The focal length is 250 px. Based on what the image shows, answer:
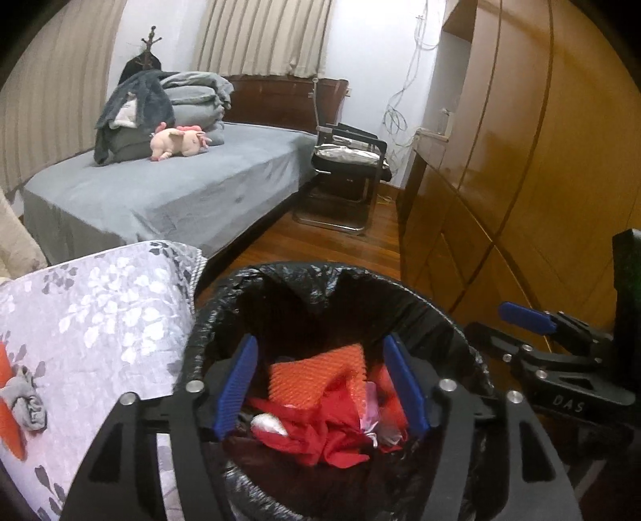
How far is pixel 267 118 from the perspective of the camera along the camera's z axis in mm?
2011

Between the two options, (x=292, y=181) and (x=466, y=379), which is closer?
(x=466, y=379)

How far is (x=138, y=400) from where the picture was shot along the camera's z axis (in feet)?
0.207

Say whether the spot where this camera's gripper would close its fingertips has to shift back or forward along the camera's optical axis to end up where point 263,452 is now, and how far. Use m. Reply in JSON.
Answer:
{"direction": "forward", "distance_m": 0.059}

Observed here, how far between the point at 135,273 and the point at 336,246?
1198 mm

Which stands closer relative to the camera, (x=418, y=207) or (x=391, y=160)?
(x=418, y=207)

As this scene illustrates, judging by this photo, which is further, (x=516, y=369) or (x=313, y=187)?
(x=313, y=187)

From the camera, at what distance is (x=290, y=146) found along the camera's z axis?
1410 millimetres

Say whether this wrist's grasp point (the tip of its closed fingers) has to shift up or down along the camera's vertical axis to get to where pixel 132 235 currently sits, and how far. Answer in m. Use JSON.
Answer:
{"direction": "up", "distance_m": 0.128}

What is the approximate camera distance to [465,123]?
2.324 ft

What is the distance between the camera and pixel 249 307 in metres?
0.265

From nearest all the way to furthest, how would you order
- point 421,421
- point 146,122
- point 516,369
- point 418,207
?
point 421,421, point 516,369, point 146,122, point 418,207

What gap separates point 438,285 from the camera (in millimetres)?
742

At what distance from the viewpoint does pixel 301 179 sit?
1.603 meters

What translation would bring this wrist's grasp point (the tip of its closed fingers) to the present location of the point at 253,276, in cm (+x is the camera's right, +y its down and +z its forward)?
(-7.7, -3.1, 14.4)

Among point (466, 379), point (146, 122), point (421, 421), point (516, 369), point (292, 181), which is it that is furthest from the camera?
point (292, 181)

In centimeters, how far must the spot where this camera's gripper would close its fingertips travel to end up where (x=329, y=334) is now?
21.4

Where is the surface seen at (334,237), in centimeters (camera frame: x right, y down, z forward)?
(8.4, -22.0, 148.9)

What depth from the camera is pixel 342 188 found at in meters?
1.959

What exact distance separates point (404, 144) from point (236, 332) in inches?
89.80

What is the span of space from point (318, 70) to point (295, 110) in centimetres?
46.6

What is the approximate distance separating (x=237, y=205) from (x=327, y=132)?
671 millimetres

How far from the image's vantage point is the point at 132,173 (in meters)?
0.710

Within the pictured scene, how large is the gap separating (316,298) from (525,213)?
1.410 ft

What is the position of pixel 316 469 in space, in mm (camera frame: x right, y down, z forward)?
(-4, 213, 205)

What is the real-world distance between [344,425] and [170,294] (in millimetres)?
265

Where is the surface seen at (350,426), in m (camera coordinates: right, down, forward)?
(0.034, 0.172, 0.236)
